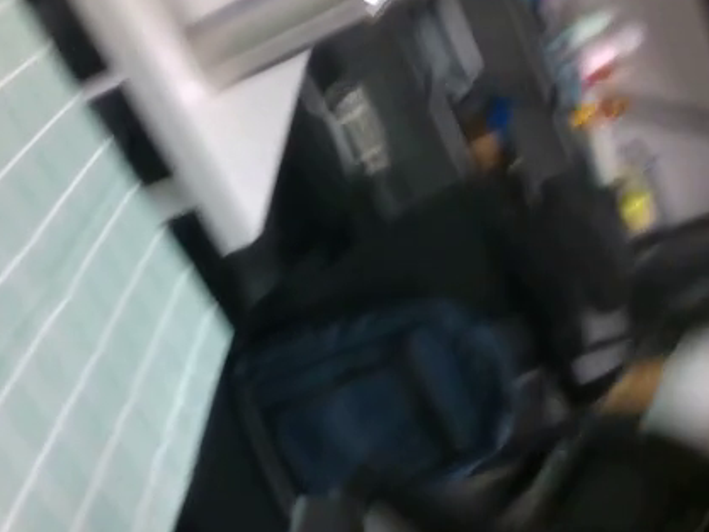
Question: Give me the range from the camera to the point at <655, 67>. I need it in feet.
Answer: approximately 8.7ft

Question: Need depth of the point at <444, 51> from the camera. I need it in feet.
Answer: approximately 8.0ft

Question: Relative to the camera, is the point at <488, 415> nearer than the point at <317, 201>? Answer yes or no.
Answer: yes

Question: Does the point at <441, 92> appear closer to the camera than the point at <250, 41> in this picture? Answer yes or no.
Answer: no

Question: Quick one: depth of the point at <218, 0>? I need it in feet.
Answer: approximately 4.0ft

